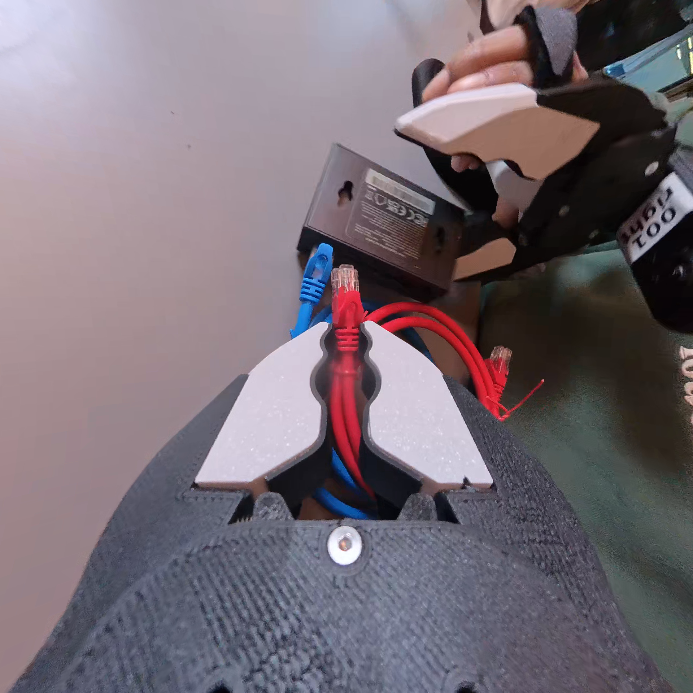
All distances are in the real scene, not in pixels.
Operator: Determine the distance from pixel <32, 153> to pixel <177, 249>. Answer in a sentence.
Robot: My estimate is 4.8cm.
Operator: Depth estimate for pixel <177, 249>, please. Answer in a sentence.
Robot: I'd estimate 12.0cm.
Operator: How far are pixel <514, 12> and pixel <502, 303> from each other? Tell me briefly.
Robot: Just about 90.9cm.
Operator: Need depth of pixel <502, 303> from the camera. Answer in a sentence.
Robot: It's 27.1cm away.
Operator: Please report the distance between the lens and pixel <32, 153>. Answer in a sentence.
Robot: It's about 9.6cm away.
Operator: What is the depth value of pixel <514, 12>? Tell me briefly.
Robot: 69.7cm from the camera.
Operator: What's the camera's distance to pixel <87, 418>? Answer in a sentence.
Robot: It's roughly 9.4cm from the lens.
